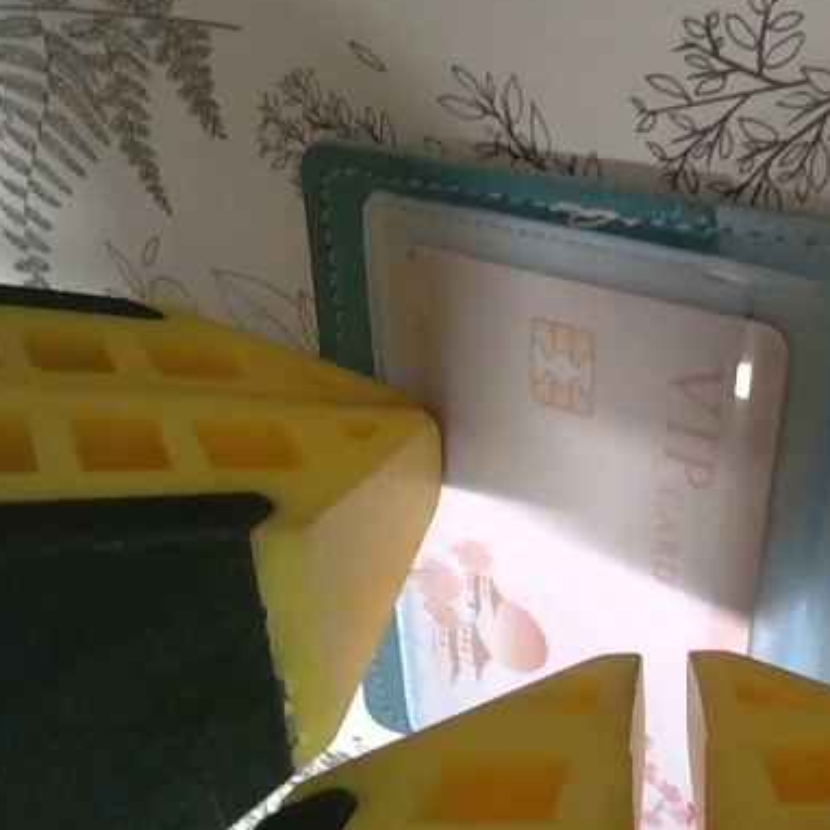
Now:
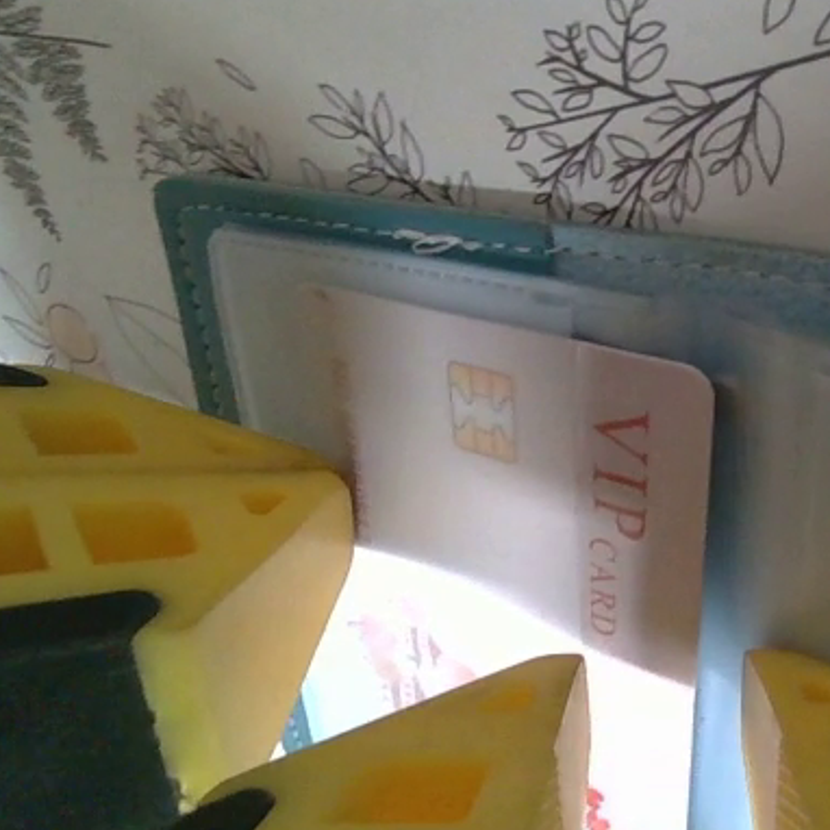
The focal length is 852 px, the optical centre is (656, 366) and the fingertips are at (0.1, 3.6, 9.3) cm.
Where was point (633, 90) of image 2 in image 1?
[767, 76]
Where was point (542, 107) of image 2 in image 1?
[675, 91]
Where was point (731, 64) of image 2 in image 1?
out of view
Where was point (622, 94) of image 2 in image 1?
[756, 79]
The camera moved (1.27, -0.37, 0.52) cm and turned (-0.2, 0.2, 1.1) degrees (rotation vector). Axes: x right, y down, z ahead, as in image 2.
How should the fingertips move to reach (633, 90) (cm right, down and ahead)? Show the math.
In image 1: (767, 76)
Lens distortion: small
Without the rotation = (767, 76) rotated by (0.2, -0.2, -1.1) degrees = (758, 71)
Shift in x = 758 − 633 = 125 px
Pixels from centre = 758 − 656 = 102 px
Depth = (focal length × move right − pixels from centre × move ahead) ÷ shift = (852 × 1.27 − 102 × 0.52) ÷ 125 = (1082.04 − 53.04) ÷ 125 = 1029 ÷ 125 = 8.2 cm
Right of the camera = (x − centre x) × depth ÷ focal length = (633 − 656) × 8.2 ÷ 852 = -0.2 cm
Down from the camera = (y − centre y) × depth ÷ focal length = (90 − 366) × 8.2 ÷ 852 = -2.7 cm
Offset = (right, down, depth) − fingertips = (-0.2, -2.7, 8.2) − (0.1, 3.6, 9.3) = (-0.3, -6.3, -1.1) cm
Would closing now pinch that exact spot? no
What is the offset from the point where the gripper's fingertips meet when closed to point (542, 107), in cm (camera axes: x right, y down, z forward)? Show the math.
In image 1: (675, 91)
Lens distortion: small
Without the rotation = (675, 91) rotated by (0.2, -0.2, -1.1) degrees = (667, 87)
Shift in x = 667 − 542 = 125 px
Pixels from centre = 667 − 656 = 11 px
Depth = (focal length × move right − pixels from centre × move ahead) ÷ shift = (852 × 1.27 − 11 × 0.52) ÷ 125 = (1082.04 − 5.72) ÷ 125 = 1076.32 ÷ 125 = 8.6 cm
Right of the camera = (x − centre x) × depth ÷ focal length = (542 − 656) × 8.6 ÷ 852 = -1.2 cm
Down from the camera = (y − centre y) × depth ÷ focal length = (107 − 366) × 8.6 ÷ 852 = -2.6 cm
Offset = (right, down, depth) − fingertips = (-1.2, -2.6, 8.6) − (0.1, 3.6, 9.3) = (-1.3, -6.2, -0.7) cm
Would closing now pinch that exact spot? no
